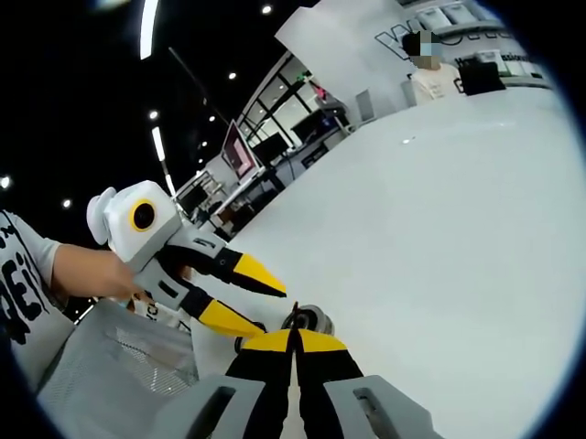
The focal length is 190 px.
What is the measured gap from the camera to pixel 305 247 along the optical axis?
275 millimetres

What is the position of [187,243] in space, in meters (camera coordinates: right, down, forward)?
(-0.100, 0.010, 0.161)

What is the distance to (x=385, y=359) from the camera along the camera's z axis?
0.309 ft

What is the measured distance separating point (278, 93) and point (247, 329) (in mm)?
3741

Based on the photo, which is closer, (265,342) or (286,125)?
(265,342)

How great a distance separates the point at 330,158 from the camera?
68.7 centimetres

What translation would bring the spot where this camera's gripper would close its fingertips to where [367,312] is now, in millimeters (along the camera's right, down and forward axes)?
(52, -1, 8)

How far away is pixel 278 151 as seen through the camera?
2363mm

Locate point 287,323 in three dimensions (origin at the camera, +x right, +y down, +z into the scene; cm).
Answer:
(-0.6, 7.6, 15.1)

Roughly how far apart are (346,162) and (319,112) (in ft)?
7.968

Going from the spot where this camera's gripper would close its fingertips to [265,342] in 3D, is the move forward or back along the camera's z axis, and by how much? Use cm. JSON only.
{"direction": "back", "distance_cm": 4.3}

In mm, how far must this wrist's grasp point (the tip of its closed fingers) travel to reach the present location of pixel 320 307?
48

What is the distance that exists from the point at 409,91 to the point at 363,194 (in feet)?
5.943

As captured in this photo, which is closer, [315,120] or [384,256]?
[384,256]

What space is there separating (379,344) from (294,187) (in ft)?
1.919

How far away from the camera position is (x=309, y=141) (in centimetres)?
199.2

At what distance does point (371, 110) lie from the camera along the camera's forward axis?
5.193 ft

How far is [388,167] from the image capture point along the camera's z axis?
1.019 ft

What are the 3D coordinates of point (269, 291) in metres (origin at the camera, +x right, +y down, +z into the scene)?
(-0.020, 0.046, 0.150)

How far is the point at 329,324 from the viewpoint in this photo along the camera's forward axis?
135 millimetres

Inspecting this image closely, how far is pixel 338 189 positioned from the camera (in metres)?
0.375

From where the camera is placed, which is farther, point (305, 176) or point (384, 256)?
point (305, 176)

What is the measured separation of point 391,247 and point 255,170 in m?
0.631

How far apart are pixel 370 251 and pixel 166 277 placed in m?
0.193

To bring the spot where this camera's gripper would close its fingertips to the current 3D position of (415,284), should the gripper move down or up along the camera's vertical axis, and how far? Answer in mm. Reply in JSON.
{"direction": "up", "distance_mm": 23}

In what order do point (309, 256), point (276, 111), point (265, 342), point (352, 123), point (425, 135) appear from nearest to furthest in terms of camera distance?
point (265, 342) → point (309, 256) → point (425, 135) → point (352, 123) → point (276, 111)

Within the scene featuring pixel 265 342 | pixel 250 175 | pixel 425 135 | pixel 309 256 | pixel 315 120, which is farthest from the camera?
pixel 315 120
